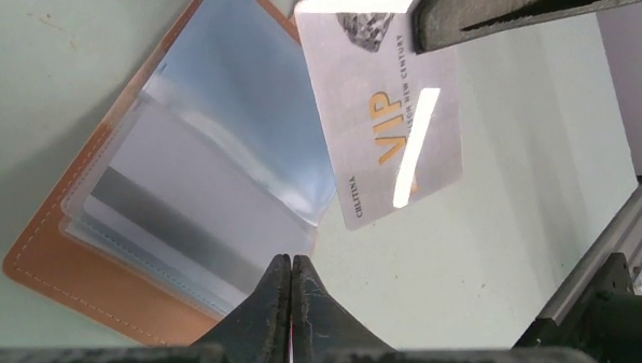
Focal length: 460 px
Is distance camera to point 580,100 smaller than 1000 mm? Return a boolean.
true
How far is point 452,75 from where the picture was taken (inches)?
6.7 in
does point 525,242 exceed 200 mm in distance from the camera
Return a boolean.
true
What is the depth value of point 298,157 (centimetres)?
22.1 cm
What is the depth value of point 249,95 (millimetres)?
210 mm
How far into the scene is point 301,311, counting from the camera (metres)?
0.094 m
